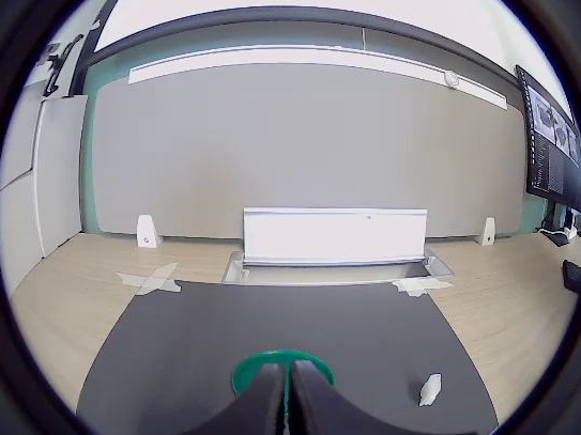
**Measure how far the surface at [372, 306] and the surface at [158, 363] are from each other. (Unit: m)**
0.262

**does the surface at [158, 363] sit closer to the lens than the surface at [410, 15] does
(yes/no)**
Yes.

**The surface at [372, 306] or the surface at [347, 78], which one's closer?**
surface at [372, 306]

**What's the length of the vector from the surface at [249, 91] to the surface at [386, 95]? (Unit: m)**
0.224

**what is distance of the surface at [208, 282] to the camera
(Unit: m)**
0.397

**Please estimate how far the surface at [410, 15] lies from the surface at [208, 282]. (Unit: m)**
0.575

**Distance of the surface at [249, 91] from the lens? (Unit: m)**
0.442

